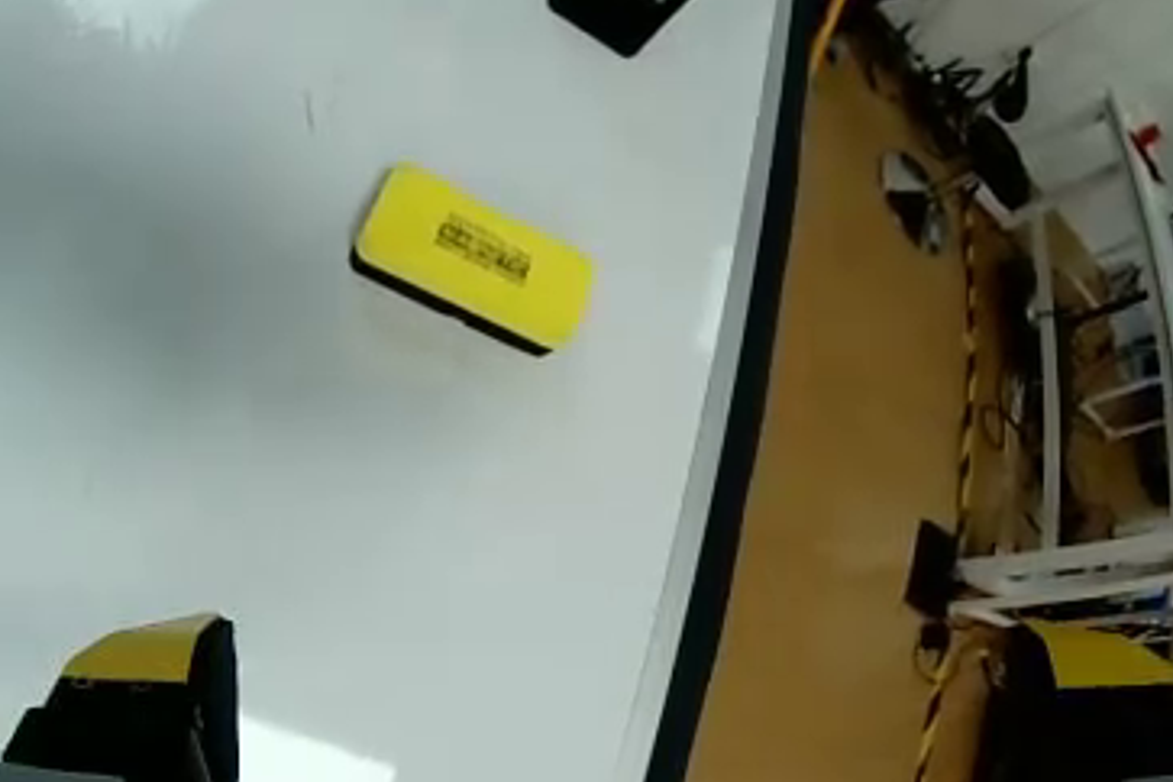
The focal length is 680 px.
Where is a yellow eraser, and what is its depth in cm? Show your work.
Position in the image: (434, 243)
Opposite edges: (373, 212), (581, 316)
Size in the image = sqrt((581 - 373)**2 + (316 - 212)**2) = 233 px
Physical size ~ 10.7 cm
Depth = focal length * physical size / size in the image = 680 * 10.7 / 233 = 31.2 cm
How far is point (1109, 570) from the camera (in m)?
1.422
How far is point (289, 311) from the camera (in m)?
0.273
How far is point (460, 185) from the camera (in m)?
0.337
